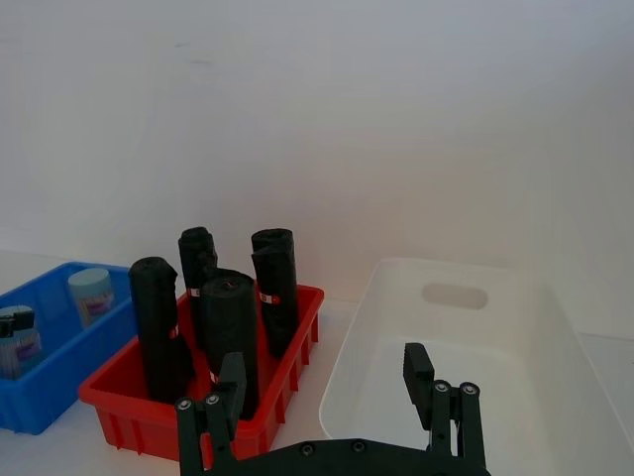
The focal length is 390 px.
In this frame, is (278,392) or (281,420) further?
(281,420)

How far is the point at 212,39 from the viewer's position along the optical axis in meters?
0.531

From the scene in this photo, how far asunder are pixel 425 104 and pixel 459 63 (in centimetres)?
5.8

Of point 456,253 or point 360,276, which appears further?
point 360,276

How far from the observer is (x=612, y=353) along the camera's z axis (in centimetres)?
49.3

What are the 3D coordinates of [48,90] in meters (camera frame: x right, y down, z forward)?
(-0.437, -0.242, 0.632)

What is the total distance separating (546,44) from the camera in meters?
0.428

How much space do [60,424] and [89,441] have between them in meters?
0.045

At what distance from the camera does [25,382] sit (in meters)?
0.361

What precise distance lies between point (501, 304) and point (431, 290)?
83 millimetres

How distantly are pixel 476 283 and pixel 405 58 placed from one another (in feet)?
0.945

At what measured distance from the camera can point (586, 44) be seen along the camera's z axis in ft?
1.369

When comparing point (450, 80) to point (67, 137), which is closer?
point (450, 80)

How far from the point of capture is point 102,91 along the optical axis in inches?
23.86

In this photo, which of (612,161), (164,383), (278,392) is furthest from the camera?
(612,161)

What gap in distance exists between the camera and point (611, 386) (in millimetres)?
443

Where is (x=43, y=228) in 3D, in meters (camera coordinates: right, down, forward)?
(-0.532, -0.019, 0.756)

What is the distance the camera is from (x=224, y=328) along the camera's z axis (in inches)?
12.91

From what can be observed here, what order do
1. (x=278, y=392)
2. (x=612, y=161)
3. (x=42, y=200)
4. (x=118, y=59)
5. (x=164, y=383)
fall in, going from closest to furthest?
1. (x=278, y=392)
2. (x=164, y=383)
3. (x=612, y=161)
4. (x=118, y=59)
5. (x=42, y=200)

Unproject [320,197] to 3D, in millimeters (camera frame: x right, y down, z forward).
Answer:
(7, -59, 571)

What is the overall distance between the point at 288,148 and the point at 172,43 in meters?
0.221

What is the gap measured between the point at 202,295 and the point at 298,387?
188mm

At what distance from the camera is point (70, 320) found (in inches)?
22.47
